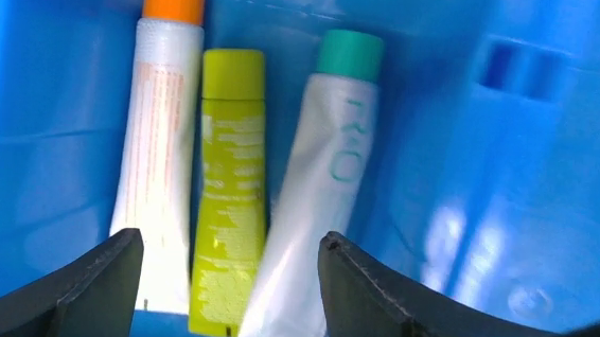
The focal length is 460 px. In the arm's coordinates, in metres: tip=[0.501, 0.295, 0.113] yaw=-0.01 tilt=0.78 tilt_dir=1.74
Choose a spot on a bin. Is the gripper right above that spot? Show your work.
Bin: pixel (577, 20)
Spot straight below the gripper: (257, 204)
Offset right in the image ≈ 0.091 m
Offset up in the image ≈ 0.061 m
Image right, in the arm's axes = (cos(yaw), sin(yaw)) = (cos(-0.01), sin(-0.01)) = (1.000, -0.010)
Image up, in the arm's axes = (-sin(yaw), cos(yaw)) = (0.010, 1.000)
Move = offset right × image right + offset up × image up = 0.091 × (1.000, -0.010) + 0.061 × (0.010, 1.000) = (0.092, 0.060) m
New position = tip + move = (0.501, 0.295) + (0.092, 0.060) = (0.593, 0.355) m
Distance to move = √(0.092² + 0.060²) = 0.110 m
Lined up (within 0.02 m)? 0.110 ≥ 0.02, so no
